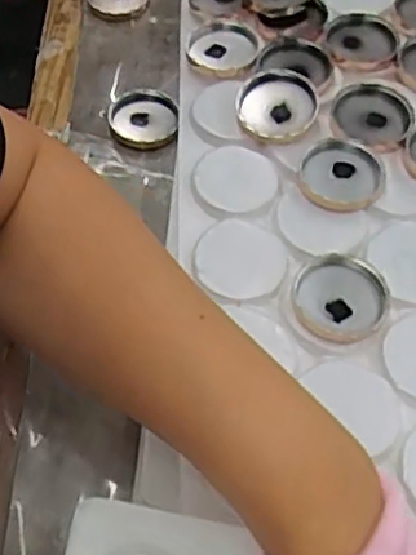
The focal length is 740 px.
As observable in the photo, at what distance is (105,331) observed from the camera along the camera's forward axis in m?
0.315

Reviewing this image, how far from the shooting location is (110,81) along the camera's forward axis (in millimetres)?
520

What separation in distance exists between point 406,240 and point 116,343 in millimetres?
196

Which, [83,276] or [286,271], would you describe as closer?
[83,276]

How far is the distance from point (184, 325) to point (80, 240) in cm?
5.6

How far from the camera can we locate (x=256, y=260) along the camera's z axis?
42.5 cm

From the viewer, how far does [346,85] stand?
0.489 m

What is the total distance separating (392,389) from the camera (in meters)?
0.393

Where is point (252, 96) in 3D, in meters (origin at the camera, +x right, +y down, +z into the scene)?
(0.028, -0.117, 0.475)

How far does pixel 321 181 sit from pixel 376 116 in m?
0.061

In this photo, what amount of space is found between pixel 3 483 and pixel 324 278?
20.3cm

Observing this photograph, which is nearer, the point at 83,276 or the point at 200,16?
the point at 83,276

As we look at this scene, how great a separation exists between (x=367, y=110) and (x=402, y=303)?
13.4 centimetres

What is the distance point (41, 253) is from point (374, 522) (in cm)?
16.4

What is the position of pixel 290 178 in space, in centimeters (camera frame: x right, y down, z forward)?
(4.8, -6.1, 45.9)

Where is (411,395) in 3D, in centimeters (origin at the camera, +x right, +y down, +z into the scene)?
(9.8, 5.7, 39.3)

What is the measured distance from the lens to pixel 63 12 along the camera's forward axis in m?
0.560

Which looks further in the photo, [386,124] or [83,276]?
[386,124]

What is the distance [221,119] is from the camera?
471 millimetres

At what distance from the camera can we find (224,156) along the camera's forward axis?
46.4 centimetres

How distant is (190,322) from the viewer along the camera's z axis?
310 mm

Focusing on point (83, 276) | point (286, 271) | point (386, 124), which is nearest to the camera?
point (83, 276)

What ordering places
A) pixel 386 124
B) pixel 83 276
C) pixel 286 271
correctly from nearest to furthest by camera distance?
pixel 83 276 < pixel 286 271 < pixel 386 124
